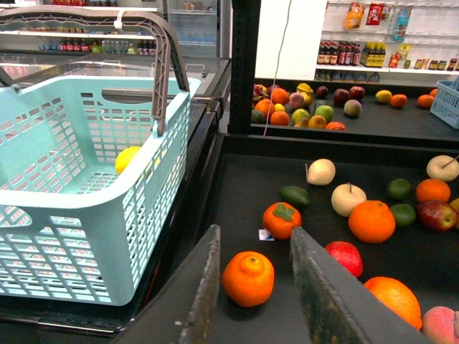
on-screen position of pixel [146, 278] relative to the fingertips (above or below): Below.
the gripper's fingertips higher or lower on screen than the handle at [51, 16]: Lower.
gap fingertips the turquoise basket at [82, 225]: 187 mm.
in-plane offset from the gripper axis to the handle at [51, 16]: Left by 205 mm; up by 65 mm.
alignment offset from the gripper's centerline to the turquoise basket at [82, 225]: Left by 130 mm; down by 84 mm.
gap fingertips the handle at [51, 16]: 355 mm.
